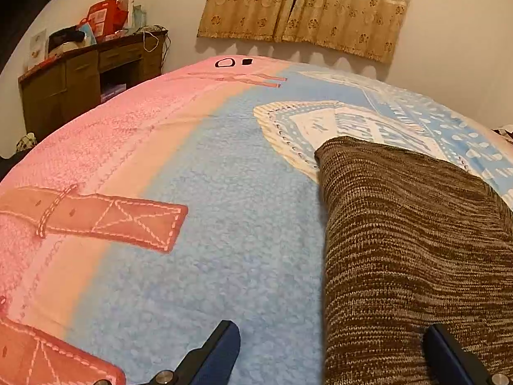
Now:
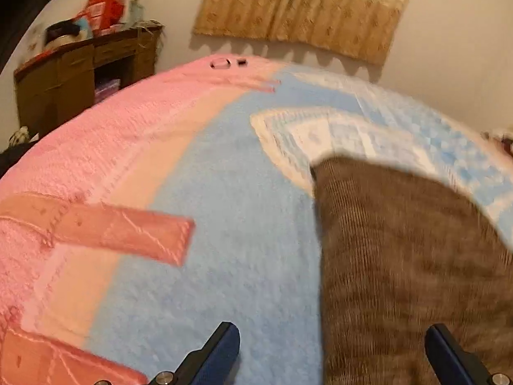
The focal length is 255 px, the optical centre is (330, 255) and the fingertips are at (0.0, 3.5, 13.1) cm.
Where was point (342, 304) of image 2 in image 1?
[345, 297]
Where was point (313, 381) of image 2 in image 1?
out of view
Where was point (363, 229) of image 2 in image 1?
[370, 211]
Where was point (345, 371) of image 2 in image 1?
[347, 374]
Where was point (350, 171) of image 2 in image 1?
[355, 152]
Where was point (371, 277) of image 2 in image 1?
[379, 264]
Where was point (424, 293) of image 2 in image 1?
[440, 282]
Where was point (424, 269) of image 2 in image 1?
[440, 255]
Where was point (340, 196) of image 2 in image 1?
[345, 177]
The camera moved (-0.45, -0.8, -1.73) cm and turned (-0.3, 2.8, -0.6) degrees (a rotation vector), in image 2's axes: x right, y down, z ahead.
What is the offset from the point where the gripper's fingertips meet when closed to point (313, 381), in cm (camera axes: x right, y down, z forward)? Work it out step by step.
Same point in image 1: out of view, so can't triangulate
Estimated depth: about 11.3 cm
Right of the camera: about -0.9 cm
Down from the camera: about 6.1 cm
Offset = (right, down, depth) - fingertips = (-0.9, 6.1, 11.3) - (0.0, 3.5, 13.1) = (-0.9, 2.6, -1.8) cm
Between the fingers? no
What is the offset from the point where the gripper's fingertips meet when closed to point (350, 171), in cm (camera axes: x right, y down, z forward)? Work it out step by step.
Same point in image 1: (355, 152)
Lens distortion: too large to triangulate
Estimated depth: about 21.1 cm
Right of the camera: about 1.7 cm
Down from the camera: about -7.2 cm
Offset = (right, down, depth) - fingertips = (1.7, -7.2, 21.1) - (0.0, 3.5, 13.1) = (1.7, -10.7, 8.0) cm
Between the fingers? no
